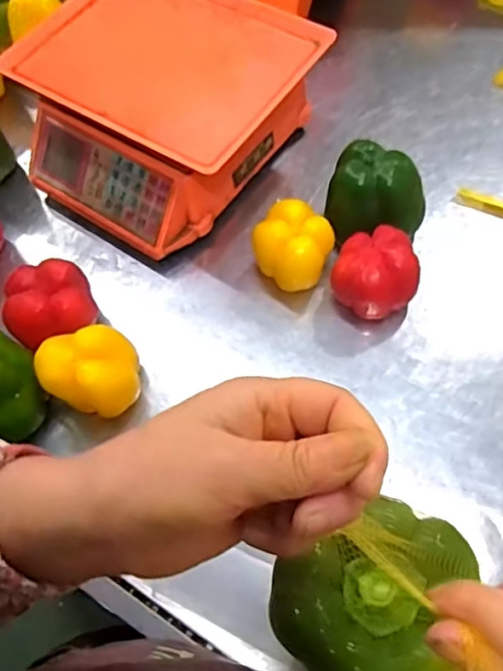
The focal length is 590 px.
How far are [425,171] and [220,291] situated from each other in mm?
289

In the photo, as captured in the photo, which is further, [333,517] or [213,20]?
[213,20]

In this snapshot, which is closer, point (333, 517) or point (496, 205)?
point (333, 517)

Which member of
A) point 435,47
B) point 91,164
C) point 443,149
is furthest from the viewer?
point 435,47

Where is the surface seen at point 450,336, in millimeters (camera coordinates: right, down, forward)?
(207, 2, 612)

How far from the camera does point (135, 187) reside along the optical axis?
64.2 centimetres

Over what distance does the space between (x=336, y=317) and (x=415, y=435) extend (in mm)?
150

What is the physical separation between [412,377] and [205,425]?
0.423 meters

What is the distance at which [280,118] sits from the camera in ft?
2.285

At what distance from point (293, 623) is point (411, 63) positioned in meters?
0.752

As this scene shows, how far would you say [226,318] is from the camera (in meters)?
0.635

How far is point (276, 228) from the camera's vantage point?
0.600 meters

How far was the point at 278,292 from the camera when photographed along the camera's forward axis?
65.2 centimetres

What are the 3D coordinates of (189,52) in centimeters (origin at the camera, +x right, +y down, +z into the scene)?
(-6.7, -30.8, 67.1)

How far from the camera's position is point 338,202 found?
24.49 inches

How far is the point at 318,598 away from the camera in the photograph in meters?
0.265

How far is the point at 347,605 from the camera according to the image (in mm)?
264

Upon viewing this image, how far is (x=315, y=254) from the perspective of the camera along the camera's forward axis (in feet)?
1.957

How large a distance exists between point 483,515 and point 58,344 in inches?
16.29

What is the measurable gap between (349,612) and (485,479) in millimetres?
325

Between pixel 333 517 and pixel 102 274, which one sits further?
pixel 102 274

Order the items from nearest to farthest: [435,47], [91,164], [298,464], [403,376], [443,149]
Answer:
1. [298,464]
2. [403,376]
3. [91,164]
4. [443,149]
5. [435,47]

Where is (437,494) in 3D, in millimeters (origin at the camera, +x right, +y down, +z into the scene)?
(171, 146, 530)
